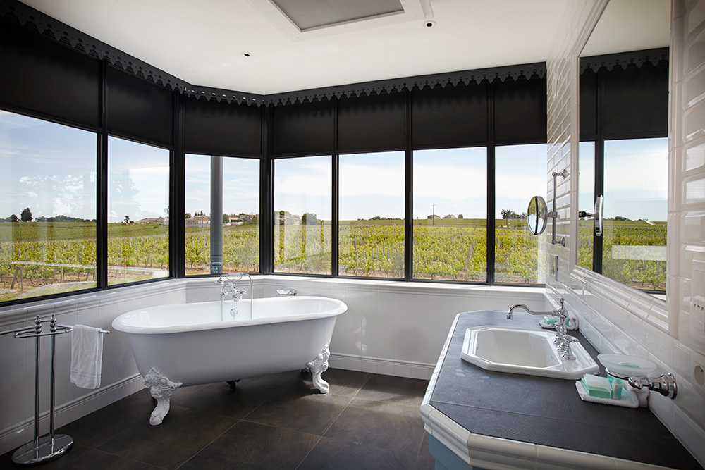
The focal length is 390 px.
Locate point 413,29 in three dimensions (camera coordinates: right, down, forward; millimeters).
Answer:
(428, -1441, 2730)

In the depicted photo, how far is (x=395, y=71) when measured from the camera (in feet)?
11.4

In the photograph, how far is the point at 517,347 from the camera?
6.58 ft

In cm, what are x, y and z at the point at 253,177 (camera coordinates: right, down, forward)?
(-108, -63, 423)

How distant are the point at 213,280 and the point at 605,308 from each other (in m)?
3.29

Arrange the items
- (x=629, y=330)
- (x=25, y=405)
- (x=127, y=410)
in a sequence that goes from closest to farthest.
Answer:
(x=629, y=330) → (x=25, y=405) → (x=127, y=410)

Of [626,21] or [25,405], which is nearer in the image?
[626,21]

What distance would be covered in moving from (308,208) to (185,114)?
154 centimetres

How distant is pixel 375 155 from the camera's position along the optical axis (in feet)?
12.8

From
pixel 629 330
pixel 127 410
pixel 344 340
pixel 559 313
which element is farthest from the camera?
pixel 344 340

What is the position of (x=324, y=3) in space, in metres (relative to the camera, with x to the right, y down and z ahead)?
(-0.17, -1.39, 2.33)

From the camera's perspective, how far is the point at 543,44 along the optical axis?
9.59 feet

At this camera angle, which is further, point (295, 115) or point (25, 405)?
point (295, 115)

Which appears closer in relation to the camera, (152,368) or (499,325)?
(499,325)

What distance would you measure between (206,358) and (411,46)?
2767 millimetres

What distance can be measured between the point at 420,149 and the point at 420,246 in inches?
37.0

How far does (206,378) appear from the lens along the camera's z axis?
280cm

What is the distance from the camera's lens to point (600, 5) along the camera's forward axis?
5.62 feet

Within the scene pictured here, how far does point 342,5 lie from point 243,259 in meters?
2.69

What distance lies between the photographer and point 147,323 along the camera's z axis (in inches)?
121

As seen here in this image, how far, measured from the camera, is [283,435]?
8.32ft

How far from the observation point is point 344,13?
96.3 inches

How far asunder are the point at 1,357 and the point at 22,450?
57cm
